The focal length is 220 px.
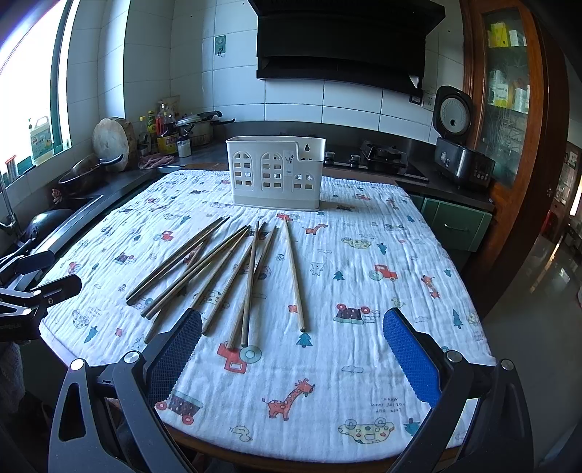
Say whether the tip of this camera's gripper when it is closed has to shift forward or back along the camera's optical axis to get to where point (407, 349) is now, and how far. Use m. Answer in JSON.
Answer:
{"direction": "back", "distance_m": 0.050}

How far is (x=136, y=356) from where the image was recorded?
61 mm

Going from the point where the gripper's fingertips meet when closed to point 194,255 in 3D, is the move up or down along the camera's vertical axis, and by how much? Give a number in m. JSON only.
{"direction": "up", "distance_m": 0.025}

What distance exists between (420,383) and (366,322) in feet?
0.601

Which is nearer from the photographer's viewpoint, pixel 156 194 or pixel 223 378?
pixel 223 378

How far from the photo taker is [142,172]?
791 millimetres

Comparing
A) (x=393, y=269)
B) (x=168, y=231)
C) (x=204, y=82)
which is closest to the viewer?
(x=393, y=269)

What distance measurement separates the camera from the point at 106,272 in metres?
0.286

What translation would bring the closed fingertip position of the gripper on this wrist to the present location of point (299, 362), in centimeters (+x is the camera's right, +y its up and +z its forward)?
(0.8, -7.6, 7.2)

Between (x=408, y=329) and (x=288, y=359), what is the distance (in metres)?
0.152

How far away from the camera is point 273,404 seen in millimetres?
164

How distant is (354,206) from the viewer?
0.488 m

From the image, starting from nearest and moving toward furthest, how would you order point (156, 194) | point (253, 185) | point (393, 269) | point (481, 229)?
point (393, 269) → point (253, 185) → point (156, 194) → point (481, 229)

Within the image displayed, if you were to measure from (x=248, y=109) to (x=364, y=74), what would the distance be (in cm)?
68.4

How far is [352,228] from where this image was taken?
0.404 m

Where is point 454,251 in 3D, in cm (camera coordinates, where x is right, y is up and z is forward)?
(75.9, -1.6, 83.1)

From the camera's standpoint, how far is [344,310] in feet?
0.834

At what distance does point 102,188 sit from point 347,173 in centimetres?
99.4

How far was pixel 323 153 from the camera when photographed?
1.358 feet

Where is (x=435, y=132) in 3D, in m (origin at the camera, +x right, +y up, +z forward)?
(0.864, 0.682, 0.996)

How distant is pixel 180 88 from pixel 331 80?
0.942 m

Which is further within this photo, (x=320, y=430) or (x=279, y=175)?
(x=279, y=175)

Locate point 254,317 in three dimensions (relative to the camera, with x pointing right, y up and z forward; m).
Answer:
(-0.040, -0.079, 0.245)

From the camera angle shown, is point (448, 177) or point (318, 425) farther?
point (448, 177)

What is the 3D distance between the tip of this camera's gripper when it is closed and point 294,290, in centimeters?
14.9

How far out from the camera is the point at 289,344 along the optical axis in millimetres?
218

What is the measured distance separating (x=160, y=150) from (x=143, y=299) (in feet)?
3.237
